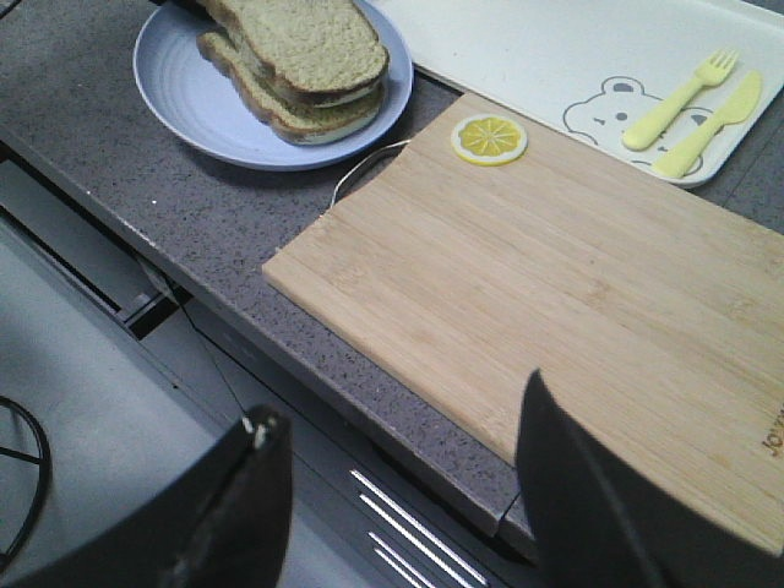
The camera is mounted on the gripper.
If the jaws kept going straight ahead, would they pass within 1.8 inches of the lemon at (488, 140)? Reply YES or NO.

NO

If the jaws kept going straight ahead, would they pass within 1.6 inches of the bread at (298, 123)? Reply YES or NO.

NO

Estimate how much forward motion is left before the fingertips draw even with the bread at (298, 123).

About 39.1 centimeters along the axis.

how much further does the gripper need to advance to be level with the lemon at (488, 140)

Roughly 37.8 centimeters.

